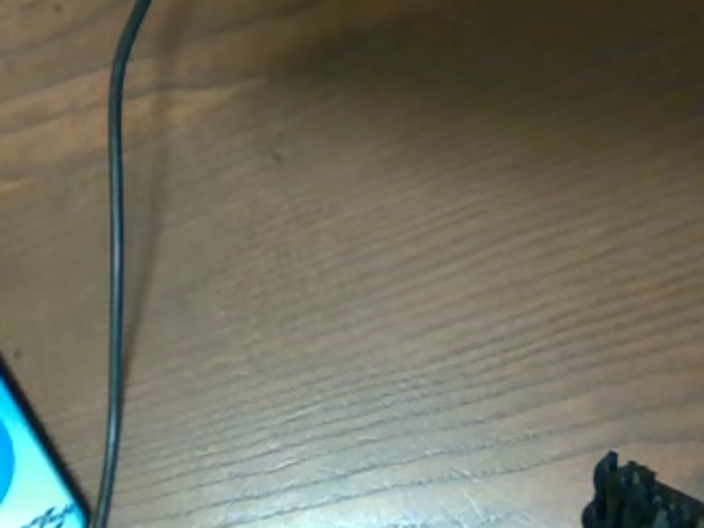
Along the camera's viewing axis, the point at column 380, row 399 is 26.3 cm out.
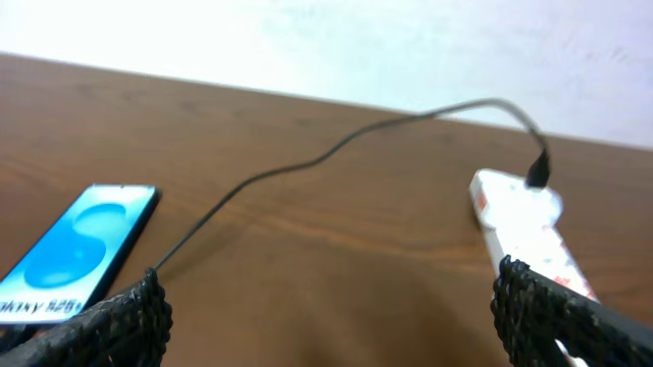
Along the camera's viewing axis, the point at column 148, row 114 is 51.1 cm out.
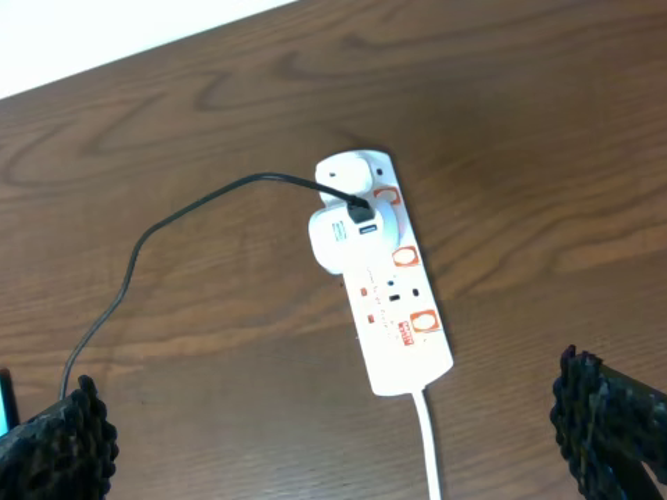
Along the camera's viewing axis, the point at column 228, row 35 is 48.8 cm out.
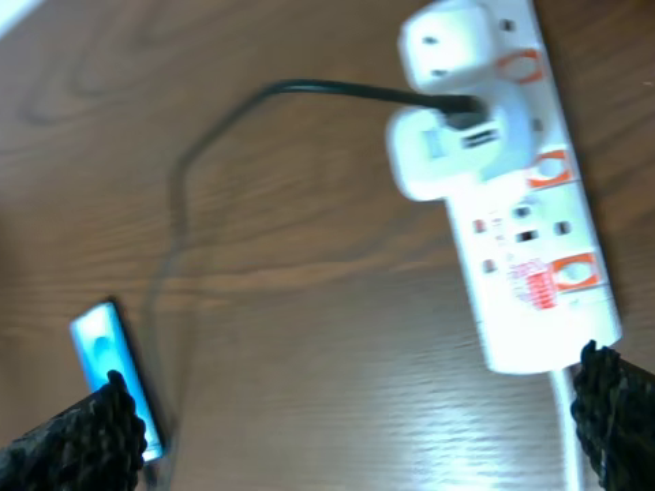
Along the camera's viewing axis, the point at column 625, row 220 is 22.5 cm out.
